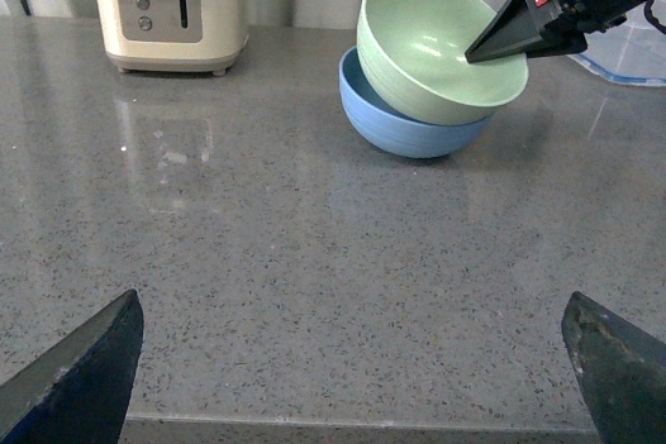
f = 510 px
Operator: How far apart sideways are the gripper tips and the green bowl seen at [420, 19], and in what direction in inches? Return JSON. Use signs: + is right.
Robot: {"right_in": 4.0}
Operator: Going 30 in along the direction the fingers point: short of the green bowl seen at [420, 19] still? Return JSON.
Robot: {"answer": false}
